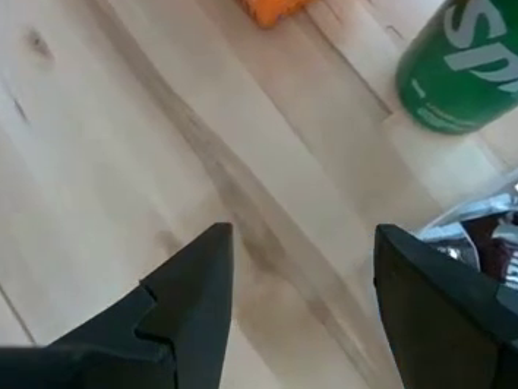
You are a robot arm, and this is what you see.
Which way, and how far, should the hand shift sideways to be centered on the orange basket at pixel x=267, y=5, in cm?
Left by 1.3 cm
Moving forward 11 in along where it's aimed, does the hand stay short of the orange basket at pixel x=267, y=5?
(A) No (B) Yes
A
